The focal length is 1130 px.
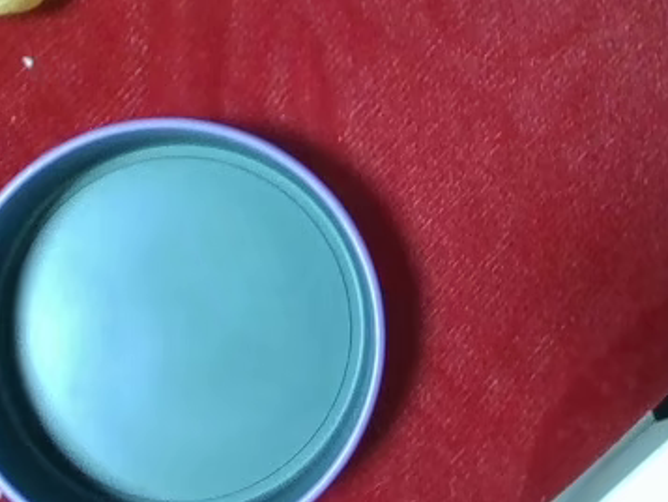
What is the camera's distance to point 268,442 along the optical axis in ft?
1.35

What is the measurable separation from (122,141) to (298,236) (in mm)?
72

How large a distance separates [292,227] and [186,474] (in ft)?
0.31

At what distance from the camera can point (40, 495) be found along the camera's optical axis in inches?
15.31

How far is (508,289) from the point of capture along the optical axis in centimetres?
41.6

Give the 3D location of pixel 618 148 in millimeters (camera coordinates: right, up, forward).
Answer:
(103, 37, 414)

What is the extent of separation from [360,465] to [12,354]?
131mm

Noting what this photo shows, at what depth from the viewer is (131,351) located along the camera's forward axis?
41.1cm

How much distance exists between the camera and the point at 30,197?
0.39 metres

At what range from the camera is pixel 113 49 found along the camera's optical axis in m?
0.41

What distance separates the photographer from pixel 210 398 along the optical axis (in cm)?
41.2

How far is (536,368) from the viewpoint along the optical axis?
0.42 metres

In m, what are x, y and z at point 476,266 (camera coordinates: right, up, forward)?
(0.052, -0.006, 0.415)

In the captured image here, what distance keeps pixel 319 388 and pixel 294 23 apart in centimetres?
13.2

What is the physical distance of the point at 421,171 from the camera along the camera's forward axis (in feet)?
1.36

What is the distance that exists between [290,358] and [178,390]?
42 millimetres

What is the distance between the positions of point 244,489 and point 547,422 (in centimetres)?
11.1

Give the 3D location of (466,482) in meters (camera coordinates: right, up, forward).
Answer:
(0.048, -0.083, 0.418)
